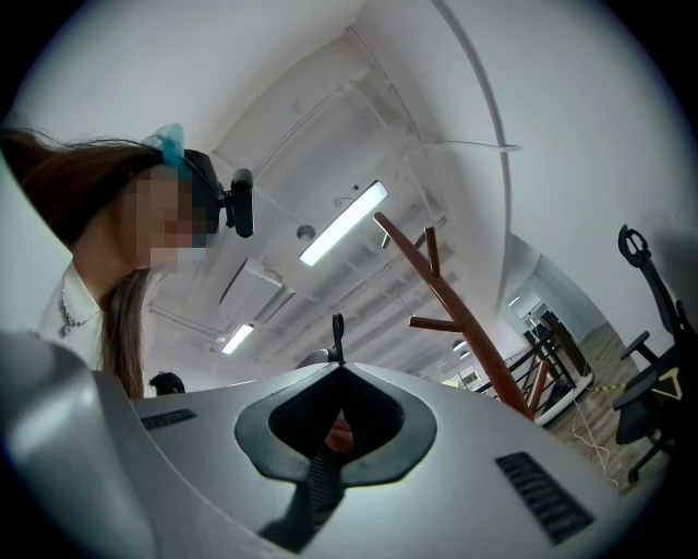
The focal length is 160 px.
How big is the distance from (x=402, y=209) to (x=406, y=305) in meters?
2.575

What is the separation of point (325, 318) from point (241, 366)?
2955mm

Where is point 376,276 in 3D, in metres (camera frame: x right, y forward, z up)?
(0.535, 3.137, 0.031)

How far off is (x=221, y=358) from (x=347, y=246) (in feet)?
13.117

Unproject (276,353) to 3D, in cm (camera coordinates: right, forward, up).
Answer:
(-198.5, 408.7, -205.0)

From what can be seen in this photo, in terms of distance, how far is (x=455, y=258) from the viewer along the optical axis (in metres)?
3.449

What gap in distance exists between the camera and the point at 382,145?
1.640m

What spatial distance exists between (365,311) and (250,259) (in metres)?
2.698

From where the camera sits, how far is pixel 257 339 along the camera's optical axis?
3.470 metres

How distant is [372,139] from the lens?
5.137ft

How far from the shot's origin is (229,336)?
8.430 ft

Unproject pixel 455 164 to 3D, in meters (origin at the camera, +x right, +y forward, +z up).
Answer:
(1.140, 1.380, 1.223)

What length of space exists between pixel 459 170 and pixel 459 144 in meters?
0.372

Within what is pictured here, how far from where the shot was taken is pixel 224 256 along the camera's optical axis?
1.913m

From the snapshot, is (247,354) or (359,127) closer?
(359,127)

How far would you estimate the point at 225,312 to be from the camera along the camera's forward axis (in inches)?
76.55

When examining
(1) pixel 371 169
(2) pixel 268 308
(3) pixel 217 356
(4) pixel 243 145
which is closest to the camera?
(4) pixel 243 145

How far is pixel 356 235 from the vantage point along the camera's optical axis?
245.2 cm

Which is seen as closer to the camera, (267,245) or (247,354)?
(267,245)

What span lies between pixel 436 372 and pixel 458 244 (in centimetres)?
465.2

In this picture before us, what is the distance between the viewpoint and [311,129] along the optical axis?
135.5 cm

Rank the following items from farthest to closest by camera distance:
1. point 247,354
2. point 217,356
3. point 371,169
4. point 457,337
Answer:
point 457,337 > point 247,354 > point 217,356 > point 371,169
